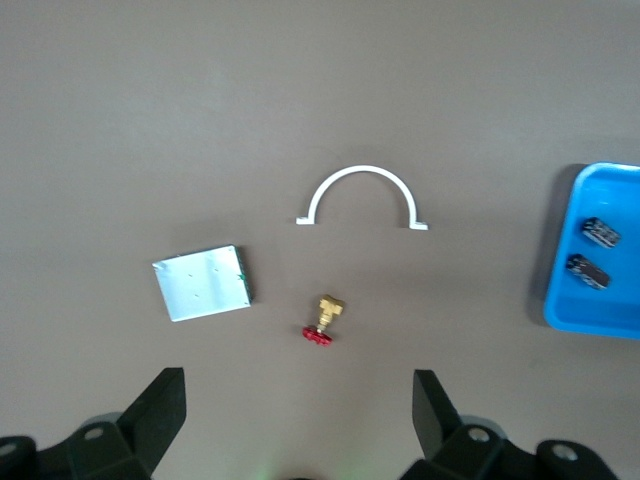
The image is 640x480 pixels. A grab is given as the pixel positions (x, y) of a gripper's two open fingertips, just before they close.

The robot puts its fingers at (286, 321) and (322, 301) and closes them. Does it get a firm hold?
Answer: No

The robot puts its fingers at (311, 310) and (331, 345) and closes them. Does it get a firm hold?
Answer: Yes

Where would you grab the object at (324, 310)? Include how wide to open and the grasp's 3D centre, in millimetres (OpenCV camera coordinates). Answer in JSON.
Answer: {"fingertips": [[314, 314], [335, 321]], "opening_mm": 37, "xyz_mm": [3, 120, 634]}

